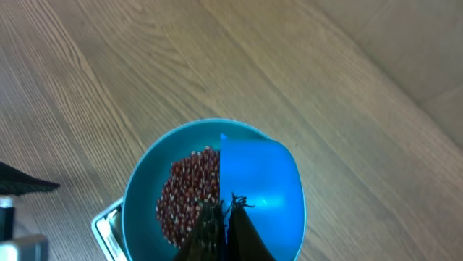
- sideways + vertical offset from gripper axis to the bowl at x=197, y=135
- left 3.6 centimetres, down 3.9 centimetres
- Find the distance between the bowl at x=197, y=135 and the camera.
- about 25.3 centimetres
